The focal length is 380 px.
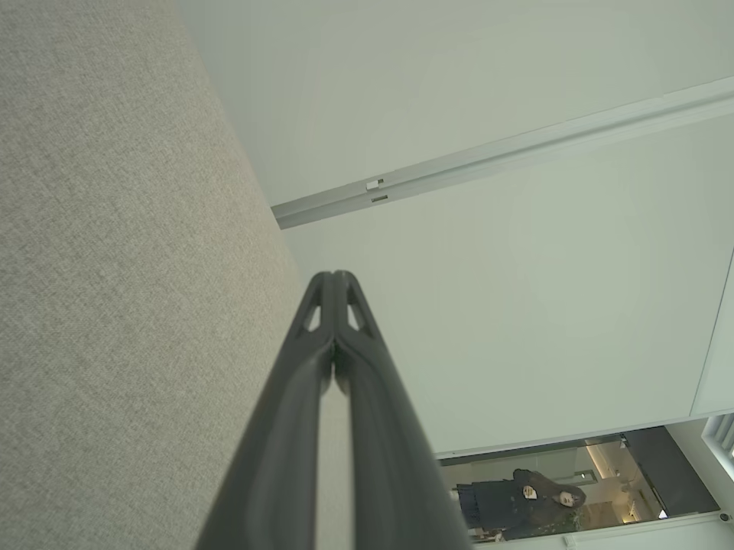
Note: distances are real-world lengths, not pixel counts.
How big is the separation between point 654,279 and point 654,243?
105 mm

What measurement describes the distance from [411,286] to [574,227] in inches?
14.59

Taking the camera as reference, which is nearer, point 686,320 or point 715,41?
point 715,41

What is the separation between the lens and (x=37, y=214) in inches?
5.97

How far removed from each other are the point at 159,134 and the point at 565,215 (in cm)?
81.7

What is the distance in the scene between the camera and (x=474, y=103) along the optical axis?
0.694m

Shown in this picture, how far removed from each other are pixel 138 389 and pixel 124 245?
82 millimetres

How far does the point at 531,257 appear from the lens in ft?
2.930

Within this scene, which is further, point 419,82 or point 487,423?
point 487,423

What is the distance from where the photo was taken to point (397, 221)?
2.714 ft

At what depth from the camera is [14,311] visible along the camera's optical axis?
137 mm

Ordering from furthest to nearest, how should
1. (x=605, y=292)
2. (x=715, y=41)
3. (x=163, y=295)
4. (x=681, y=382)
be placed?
(x=681, y=382) > (x=605, y=292) > (x=715, y=41) > (x=163, y=295)

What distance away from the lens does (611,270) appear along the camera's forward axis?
0.923 m

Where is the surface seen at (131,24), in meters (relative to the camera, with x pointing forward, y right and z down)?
(0.248, -0.174, -0.188)

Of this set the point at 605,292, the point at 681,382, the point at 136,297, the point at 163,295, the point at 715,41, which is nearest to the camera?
the point at 136,297

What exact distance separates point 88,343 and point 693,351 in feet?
4.522

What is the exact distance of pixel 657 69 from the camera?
678 mm

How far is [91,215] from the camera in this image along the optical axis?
181mm

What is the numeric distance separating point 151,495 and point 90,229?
148 millimetres

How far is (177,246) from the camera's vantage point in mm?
247

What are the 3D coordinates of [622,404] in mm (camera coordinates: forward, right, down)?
(1205, 765, 389)

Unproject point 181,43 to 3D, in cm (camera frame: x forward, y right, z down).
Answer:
(32.6, -17.5, -22.1)

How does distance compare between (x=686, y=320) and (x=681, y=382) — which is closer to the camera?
(x=686, y=320)
